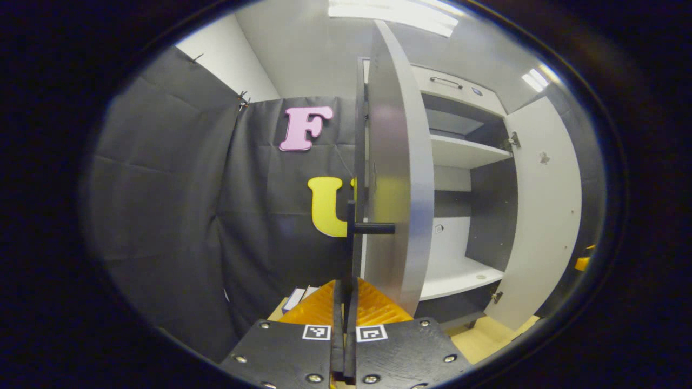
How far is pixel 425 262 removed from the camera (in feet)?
0.30

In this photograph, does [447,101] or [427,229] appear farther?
[447,101]

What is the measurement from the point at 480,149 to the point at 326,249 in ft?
2.72

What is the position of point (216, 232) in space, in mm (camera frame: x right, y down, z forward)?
(-679, 215, 720)

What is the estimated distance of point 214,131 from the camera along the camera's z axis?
26.80 inches

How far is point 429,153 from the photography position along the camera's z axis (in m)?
0.09

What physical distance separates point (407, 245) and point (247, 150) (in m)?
1.03

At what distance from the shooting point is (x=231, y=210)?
2.605 ft

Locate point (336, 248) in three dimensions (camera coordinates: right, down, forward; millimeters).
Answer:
(-39, 296, 843)

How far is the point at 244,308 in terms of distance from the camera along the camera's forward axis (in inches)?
30.81

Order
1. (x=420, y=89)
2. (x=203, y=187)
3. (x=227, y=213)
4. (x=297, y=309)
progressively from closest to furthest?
(x=297, y=309)
(x=420, y=89)
(x=203, y=187)
(x=227, y=213)

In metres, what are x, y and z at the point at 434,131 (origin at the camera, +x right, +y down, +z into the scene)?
(0.405, -0.337, 0.650)

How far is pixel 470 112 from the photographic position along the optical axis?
410mm

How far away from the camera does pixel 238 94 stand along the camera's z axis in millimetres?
821

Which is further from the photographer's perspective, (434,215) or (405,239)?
(434,215)

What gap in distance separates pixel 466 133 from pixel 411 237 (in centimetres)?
82.7

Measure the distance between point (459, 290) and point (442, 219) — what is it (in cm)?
36.5

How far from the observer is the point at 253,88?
4.690ft

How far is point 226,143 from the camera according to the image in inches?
30.93

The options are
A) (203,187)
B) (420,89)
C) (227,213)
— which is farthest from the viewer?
(227,213)

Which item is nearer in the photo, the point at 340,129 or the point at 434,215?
the point at 434,215

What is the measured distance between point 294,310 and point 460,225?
31.57 inches

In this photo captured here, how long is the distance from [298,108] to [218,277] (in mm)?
1226
